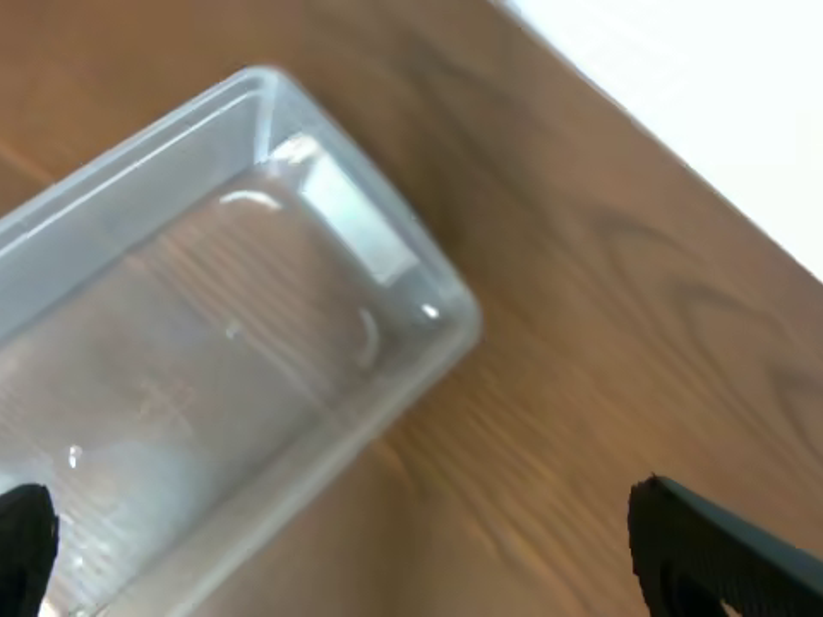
[INFO] the white strip at pixel (x=768, y=103) left-right offset: Right: 11.1 in
[INFO] the white strip at pixel (x=768, y=103) z distance from camera: 15.0 in
[INFO] up/down move to align with the white strip at pixel (x=768, y=103) (tool frame): Up: 1.3 in
